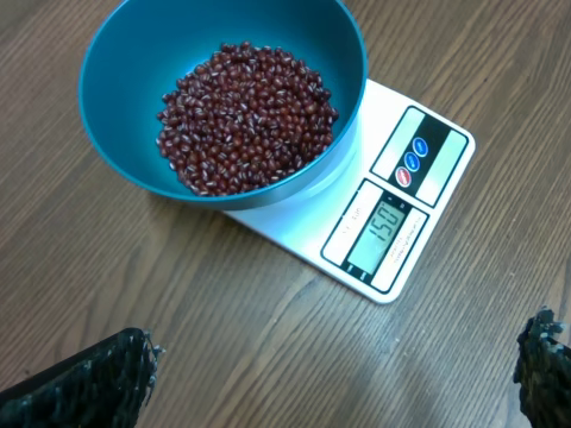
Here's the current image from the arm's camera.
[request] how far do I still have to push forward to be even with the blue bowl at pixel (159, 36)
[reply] 22.0 centimetres.
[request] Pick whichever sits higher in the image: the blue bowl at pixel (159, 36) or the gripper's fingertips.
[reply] The blue bowl at pixel (159, 36).
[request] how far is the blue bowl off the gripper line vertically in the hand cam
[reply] Up 6.7 centimetres.
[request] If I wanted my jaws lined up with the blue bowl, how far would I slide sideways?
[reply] Left 12.3 centimetres.
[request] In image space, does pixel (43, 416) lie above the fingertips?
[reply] No.
